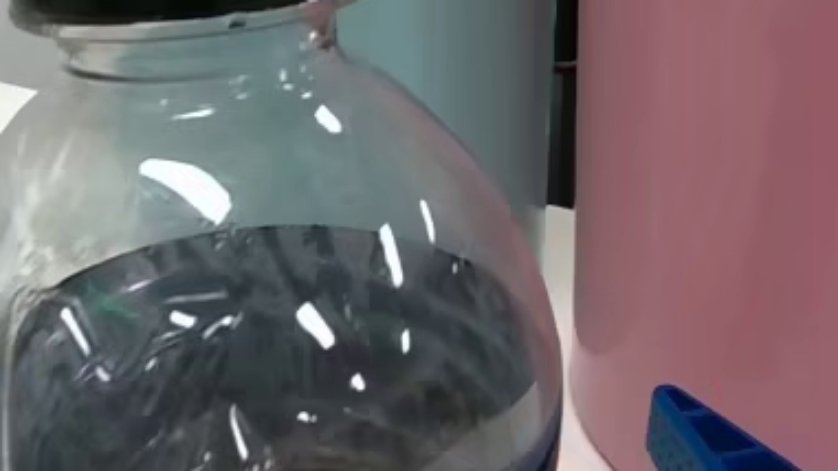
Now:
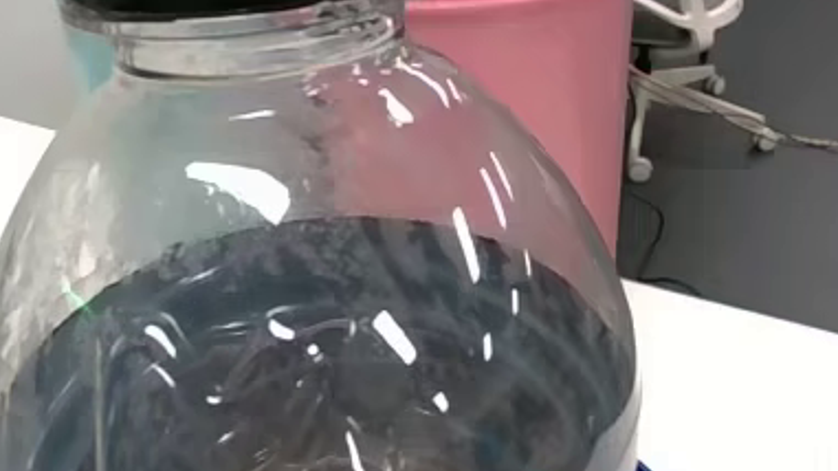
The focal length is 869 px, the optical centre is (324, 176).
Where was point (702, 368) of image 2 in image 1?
out of view
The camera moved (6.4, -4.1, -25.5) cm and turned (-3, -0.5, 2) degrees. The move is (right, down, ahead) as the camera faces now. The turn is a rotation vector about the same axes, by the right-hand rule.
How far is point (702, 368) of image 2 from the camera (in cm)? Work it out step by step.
Match in image 1: out of view, so can't triangulate
Depth by eye ≈ 45.8 cm
